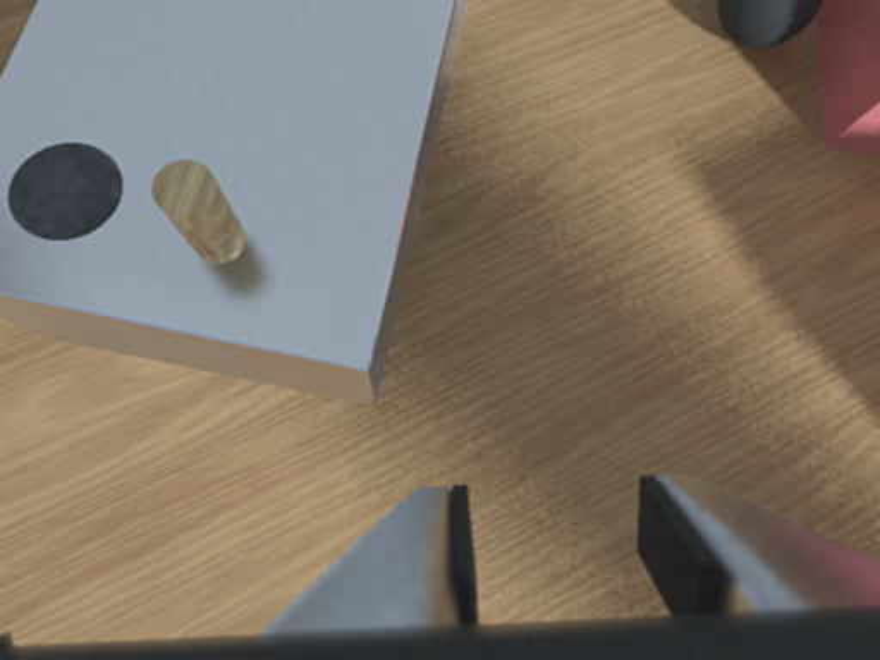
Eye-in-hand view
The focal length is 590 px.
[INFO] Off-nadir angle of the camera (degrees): 16°
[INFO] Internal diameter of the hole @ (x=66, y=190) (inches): 1.1 inches
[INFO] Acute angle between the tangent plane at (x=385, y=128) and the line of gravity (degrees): 90°
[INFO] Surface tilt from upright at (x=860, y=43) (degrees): 0°
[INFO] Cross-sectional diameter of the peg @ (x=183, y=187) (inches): 0.5 inches
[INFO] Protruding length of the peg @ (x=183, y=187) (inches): 1.0 inches
